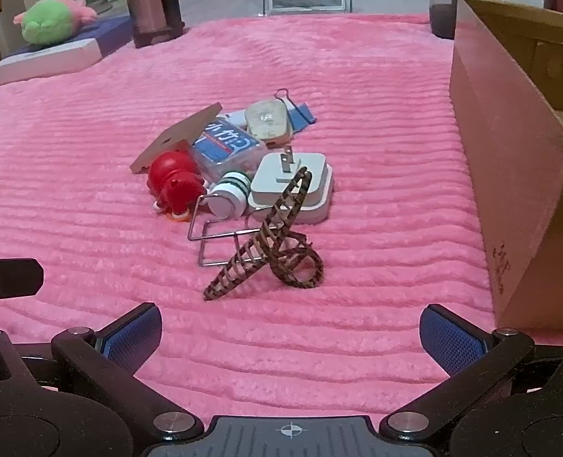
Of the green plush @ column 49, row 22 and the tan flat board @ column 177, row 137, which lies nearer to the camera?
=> the tan flat board
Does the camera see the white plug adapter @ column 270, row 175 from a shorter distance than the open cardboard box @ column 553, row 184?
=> no
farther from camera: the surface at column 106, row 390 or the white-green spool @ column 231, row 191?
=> the white-green spool @ column 231, row 191
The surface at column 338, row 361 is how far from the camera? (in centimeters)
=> 21.9 centimeters
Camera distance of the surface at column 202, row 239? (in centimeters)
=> 31.0 centimeters
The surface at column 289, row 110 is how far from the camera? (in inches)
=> 17.1 inches
